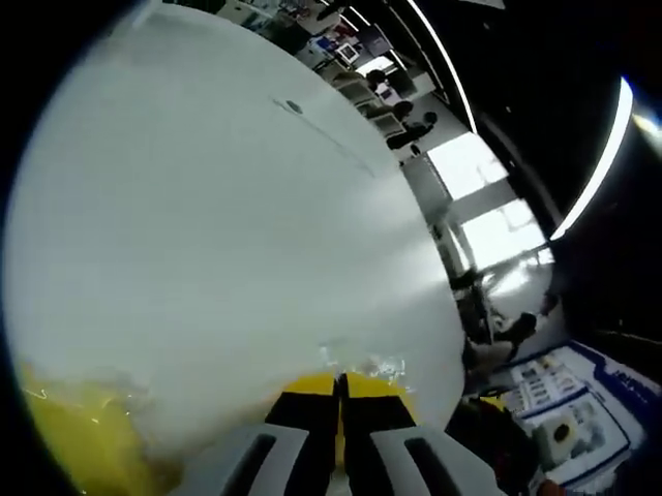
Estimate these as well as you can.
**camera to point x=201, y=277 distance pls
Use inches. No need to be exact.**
I'd estimate 4 in.

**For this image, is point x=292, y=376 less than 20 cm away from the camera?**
Yes

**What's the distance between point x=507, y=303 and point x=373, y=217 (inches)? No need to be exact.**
Estimated: 176 in.

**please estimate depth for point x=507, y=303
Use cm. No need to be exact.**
That's 339 cm.

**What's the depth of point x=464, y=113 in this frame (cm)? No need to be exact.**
Maybe 391 cm.

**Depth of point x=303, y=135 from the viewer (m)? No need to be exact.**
Looks like 0.29 m.

